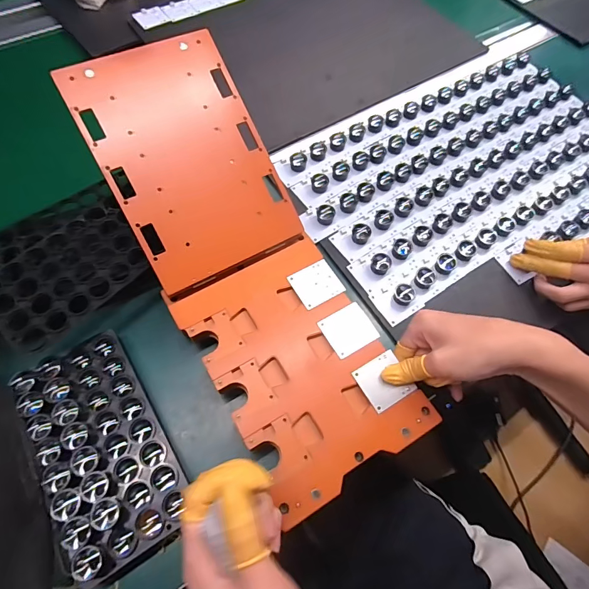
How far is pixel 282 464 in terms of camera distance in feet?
1.099

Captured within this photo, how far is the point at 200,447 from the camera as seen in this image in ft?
1.198

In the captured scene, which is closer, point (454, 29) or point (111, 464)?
point (111, 464)

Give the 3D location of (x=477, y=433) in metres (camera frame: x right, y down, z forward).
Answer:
(0.414, 0.314, 0.877)

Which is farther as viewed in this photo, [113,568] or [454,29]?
[454,29]

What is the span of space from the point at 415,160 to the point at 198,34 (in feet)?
0.977

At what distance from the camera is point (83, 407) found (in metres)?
0.359

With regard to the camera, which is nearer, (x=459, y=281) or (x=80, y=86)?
(x=80, y=86)

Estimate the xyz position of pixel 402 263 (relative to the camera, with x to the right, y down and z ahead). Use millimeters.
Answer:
(128, -37, 459)

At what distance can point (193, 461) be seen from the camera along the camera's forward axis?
14.09 inches

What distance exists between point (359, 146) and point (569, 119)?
31.3 centimetres

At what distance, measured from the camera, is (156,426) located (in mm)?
357

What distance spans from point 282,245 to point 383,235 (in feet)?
0.440

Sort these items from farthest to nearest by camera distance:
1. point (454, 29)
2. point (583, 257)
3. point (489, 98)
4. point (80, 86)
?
point (454, 29) → point (489, 98) → point (583, 257) → point (80, 86)

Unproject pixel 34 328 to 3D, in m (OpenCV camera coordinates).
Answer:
(-0.239, 0.031, 0.356)

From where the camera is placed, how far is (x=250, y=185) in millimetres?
407

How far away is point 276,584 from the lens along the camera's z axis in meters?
0.227

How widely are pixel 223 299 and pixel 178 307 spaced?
0.148 ft

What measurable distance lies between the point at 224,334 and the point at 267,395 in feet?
0.244

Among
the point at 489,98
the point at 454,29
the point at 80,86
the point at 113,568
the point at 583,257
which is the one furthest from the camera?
the point at 454,29

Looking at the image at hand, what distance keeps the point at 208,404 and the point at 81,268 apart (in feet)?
0.607

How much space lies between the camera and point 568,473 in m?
0.831

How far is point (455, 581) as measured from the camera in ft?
1.462
